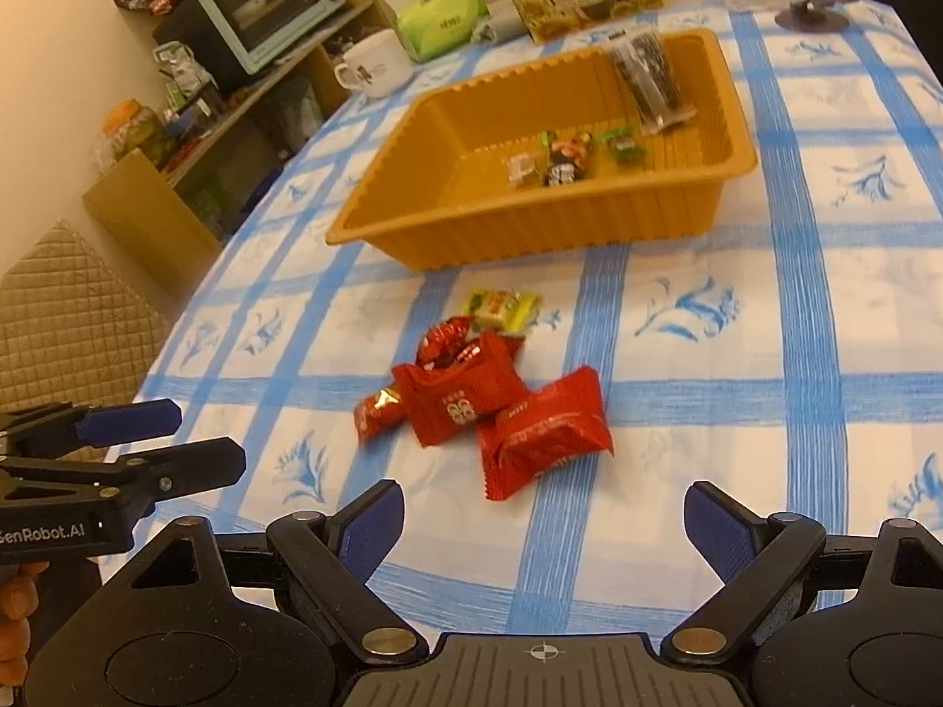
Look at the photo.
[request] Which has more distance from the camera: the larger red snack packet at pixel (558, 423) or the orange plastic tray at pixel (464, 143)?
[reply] The orange plastic tray sits farther back.
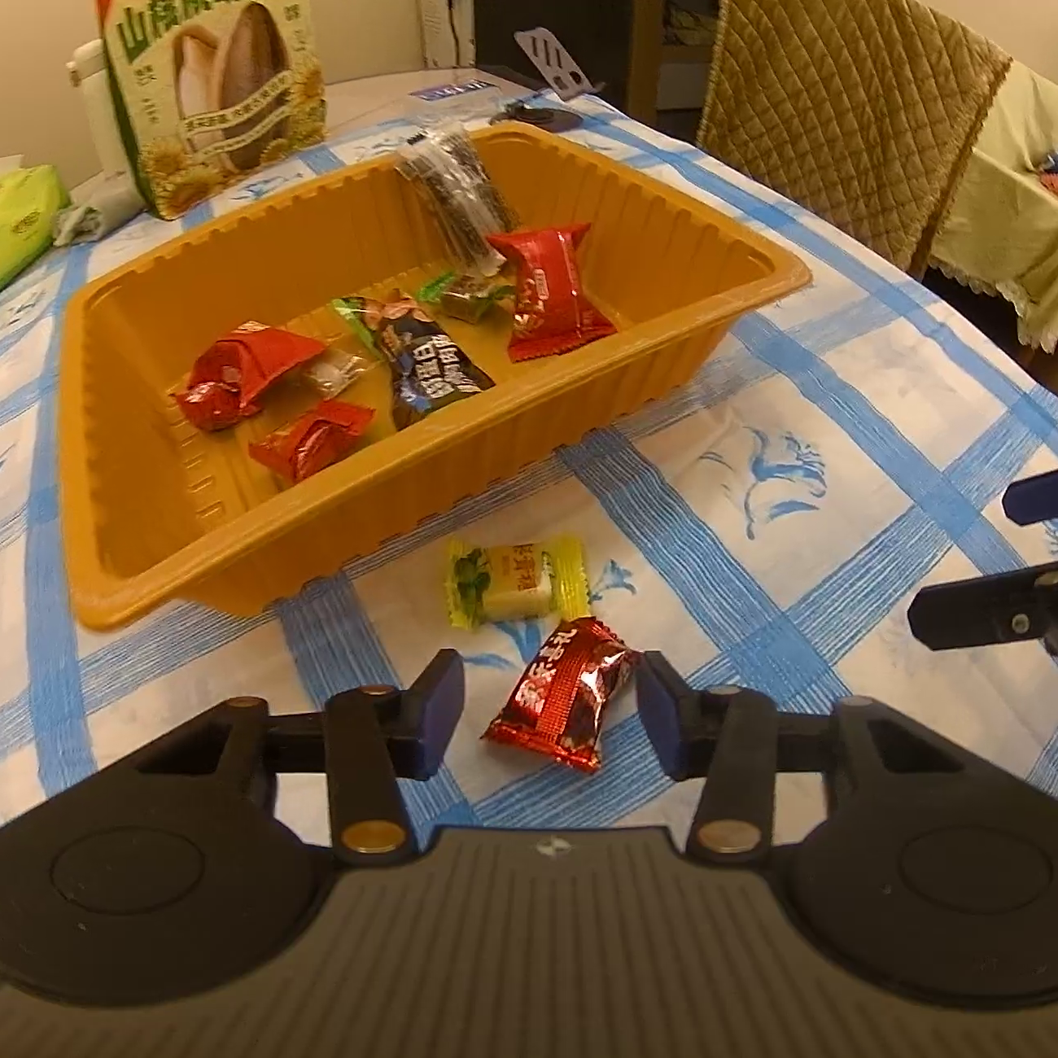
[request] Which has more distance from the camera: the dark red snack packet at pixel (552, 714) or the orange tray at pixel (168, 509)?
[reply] The orange tray sits farther back.
